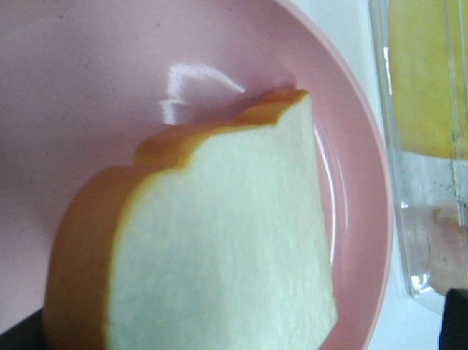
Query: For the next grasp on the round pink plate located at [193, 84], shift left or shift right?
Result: Left
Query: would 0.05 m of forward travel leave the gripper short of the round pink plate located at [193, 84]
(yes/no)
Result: Yes
